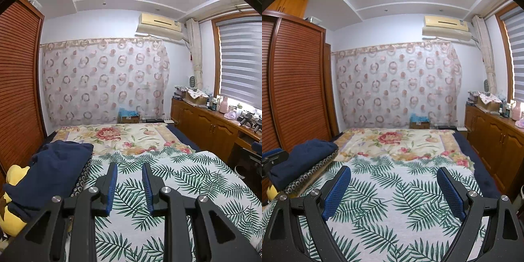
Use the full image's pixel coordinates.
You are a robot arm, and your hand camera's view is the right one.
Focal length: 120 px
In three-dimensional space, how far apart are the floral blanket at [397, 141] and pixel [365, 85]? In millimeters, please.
I get 1320 mm.
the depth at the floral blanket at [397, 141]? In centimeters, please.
127.7 cm from the camera.
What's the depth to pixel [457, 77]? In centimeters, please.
179.6 cm from the camera.
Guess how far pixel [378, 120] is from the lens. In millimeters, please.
2260 mm, roughly.
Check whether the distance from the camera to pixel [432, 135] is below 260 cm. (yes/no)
Yes
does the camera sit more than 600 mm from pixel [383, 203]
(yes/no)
No
